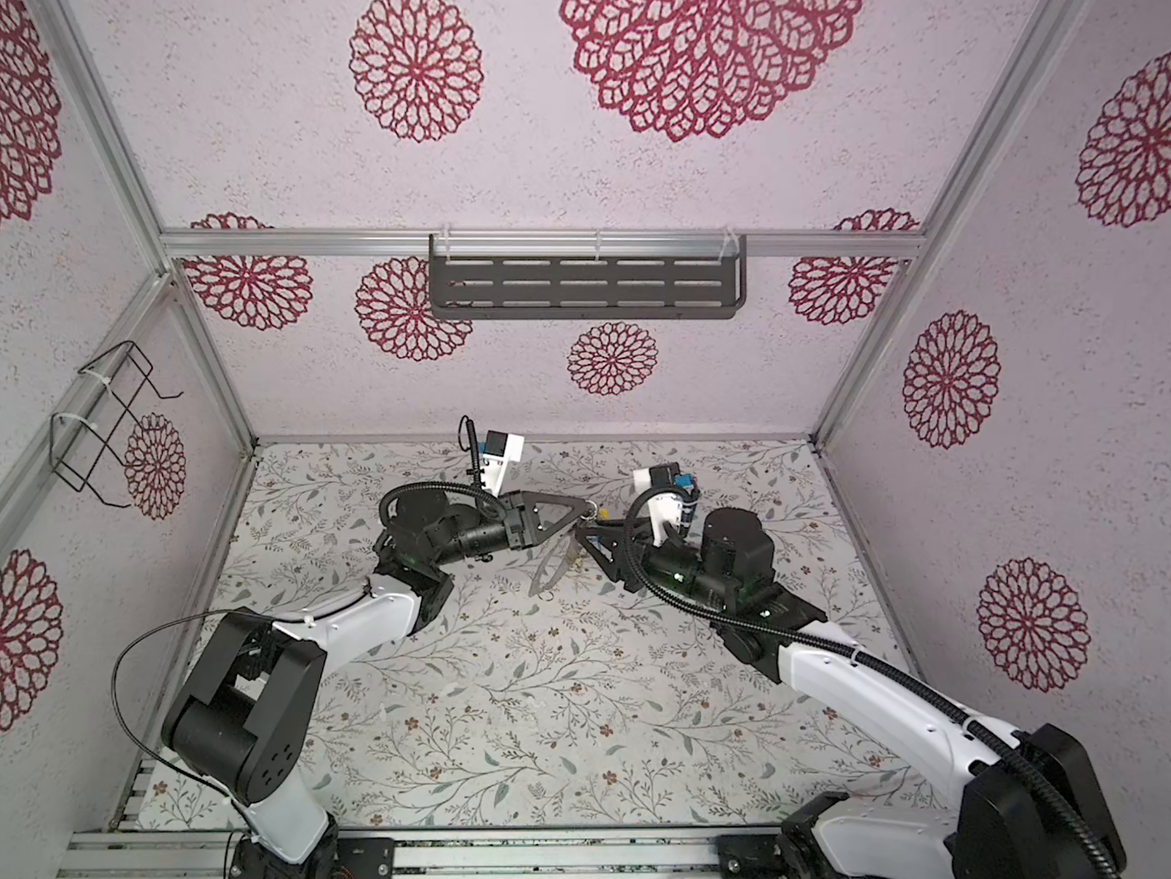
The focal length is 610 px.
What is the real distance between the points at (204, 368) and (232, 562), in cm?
36.0
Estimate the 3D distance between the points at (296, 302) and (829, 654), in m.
0.95
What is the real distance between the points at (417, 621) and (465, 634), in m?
0.31
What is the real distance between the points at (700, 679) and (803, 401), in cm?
63.9
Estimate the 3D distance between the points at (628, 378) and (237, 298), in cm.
72.2
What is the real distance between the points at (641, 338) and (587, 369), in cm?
11.6
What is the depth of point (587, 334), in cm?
111.1
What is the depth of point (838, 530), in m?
1.10
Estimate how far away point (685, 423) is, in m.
1.27
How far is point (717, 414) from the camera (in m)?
1.26
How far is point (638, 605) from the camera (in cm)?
100.2
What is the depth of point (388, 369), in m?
1.16
